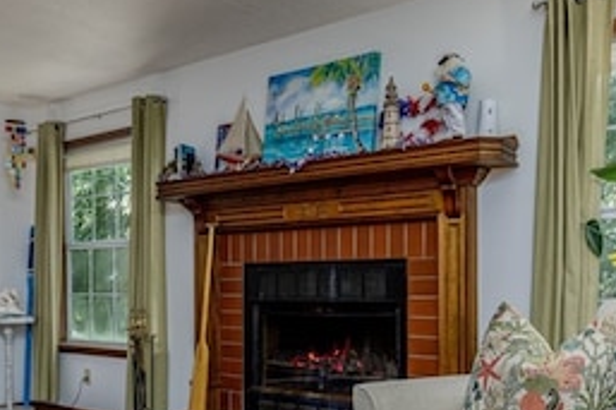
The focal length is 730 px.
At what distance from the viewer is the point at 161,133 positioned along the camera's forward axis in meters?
4.69

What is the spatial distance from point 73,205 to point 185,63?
1.57m

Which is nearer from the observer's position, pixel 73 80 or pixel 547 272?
pixel 547 272

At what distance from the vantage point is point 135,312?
456 centimetres

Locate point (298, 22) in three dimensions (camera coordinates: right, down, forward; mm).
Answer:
(-59, -950, 4017)

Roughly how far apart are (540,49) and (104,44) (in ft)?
7.82

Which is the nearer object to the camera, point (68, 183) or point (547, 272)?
point (547, 272)

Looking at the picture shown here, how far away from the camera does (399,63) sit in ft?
12.4

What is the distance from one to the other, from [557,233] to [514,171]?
1.33 ft

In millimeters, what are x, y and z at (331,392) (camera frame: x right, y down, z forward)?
(126, 1018, 3851)

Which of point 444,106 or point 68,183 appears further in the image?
point 68,183

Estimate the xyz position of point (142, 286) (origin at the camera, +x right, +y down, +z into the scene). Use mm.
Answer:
(-1075, 539, 4645)

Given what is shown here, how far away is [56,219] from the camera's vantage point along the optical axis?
5.34m

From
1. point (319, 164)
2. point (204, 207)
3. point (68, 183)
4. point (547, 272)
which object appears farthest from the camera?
point (68, 183)

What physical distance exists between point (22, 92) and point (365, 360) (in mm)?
3207

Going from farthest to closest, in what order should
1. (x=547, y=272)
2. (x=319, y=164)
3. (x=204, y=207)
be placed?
(x=204, y=207)
(x=319, y=164)
(x=547, y=272)

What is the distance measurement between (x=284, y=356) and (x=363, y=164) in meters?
1.28

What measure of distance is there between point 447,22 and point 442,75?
320 millimetres

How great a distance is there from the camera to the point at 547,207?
312 cm

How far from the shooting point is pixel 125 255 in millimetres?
5112

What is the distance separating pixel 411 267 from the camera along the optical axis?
3.54 m

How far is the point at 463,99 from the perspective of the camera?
344cm

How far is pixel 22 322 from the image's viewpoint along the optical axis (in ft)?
16.4
